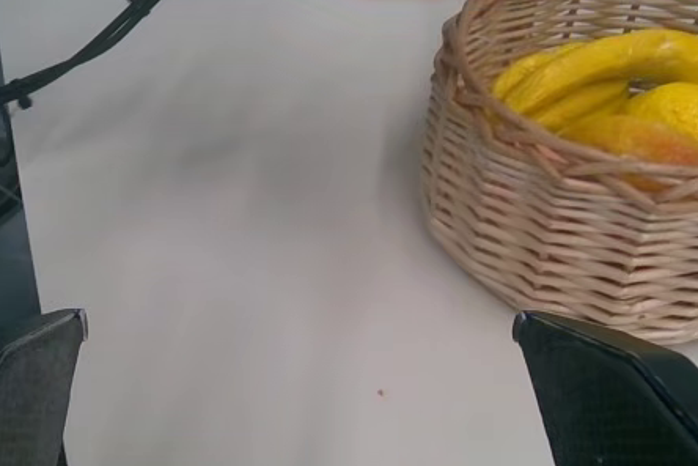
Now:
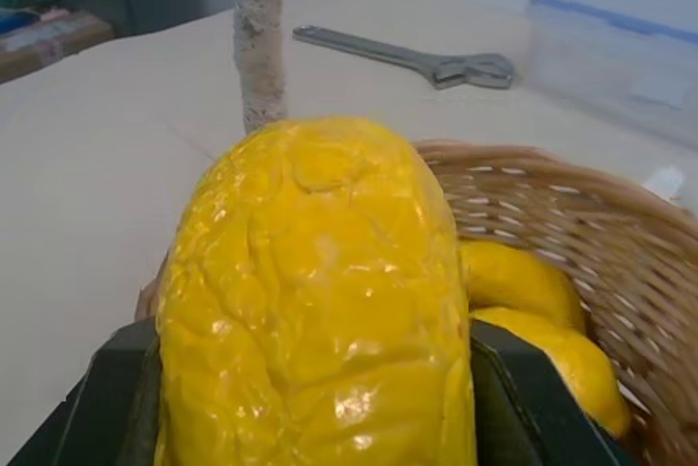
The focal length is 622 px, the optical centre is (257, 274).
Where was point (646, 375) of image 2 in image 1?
out of view
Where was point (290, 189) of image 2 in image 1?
out of view
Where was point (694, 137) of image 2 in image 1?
out of view
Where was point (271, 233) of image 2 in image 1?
out of view
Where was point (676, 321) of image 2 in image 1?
out of view
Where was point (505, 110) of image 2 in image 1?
out of view
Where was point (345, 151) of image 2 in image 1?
out of view
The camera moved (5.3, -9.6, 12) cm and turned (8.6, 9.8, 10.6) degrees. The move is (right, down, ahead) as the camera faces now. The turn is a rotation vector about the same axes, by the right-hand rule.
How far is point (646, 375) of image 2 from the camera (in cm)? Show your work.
Same point in image 1: out of view, so can't triangulate
Depth by eye ≈ 23.9 cm
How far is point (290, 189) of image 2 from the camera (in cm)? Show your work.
Same point in image 1: out of view, so can't triangulate
Depth by eye ≈ 8.2 cm
